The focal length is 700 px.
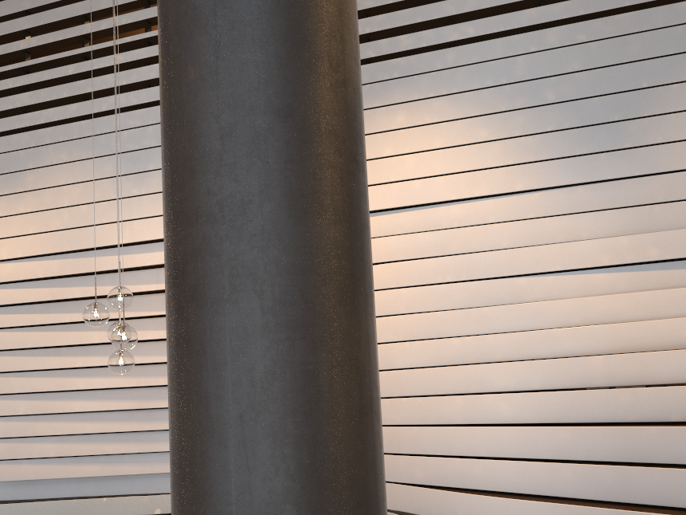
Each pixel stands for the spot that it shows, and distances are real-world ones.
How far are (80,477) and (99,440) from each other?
0.34 m

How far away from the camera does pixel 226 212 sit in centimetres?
112

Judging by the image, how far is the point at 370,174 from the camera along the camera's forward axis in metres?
4.87

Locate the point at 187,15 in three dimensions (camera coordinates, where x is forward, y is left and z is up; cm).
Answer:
(121, 26, 40)

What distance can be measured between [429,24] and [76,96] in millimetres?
2862

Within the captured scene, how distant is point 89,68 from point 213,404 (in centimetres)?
526

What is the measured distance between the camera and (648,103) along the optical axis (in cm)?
443

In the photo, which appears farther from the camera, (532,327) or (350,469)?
(532,327)

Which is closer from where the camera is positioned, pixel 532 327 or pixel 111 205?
pixel 532 327

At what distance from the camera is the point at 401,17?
5.00 metres

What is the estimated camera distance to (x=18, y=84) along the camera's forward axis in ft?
19.3

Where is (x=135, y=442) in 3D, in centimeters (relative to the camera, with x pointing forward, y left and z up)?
(564, 172, -152)

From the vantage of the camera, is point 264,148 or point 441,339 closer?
point 264,148

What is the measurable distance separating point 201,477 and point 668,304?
3.60 metres

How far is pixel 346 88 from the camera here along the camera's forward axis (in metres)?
1.24

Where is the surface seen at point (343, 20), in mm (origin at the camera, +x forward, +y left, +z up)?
(1268, 1, 411)

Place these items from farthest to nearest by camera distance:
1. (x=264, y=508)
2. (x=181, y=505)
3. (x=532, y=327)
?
(x=532, y=327)
(x=181, y=505)
(x=264, y=508)

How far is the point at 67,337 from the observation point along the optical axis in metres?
5.58

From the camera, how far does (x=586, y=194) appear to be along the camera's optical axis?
446 centimetres

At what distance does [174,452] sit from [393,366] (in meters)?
3.51

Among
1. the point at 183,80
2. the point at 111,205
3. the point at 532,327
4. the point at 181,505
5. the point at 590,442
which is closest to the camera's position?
the point at 181,505

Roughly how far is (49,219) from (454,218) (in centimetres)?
320

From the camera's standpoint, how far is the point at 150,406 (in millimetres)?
5578
